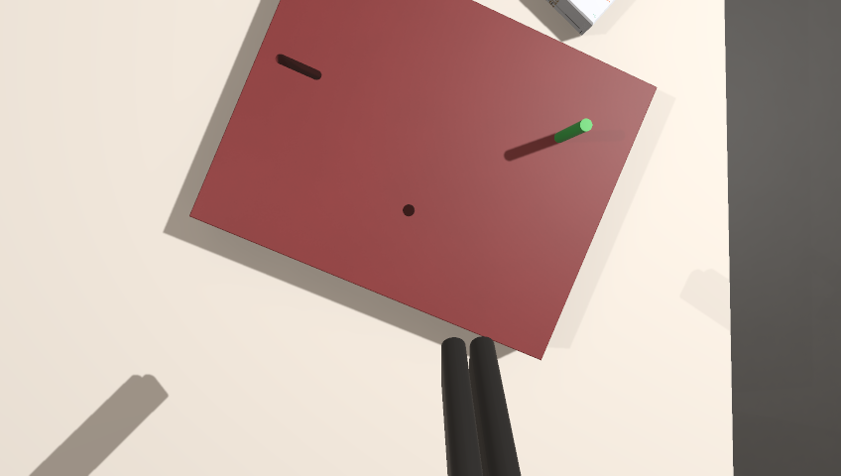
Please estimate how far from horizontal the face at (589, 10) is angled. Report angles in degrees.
1°
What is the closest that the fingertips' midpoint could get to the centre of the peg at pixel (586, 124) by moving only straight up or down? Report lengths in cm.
11 cm
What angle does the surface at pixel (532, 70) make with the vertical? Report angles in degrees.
90°
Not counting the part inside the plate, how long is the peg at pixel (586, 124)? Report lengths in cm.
3 cm
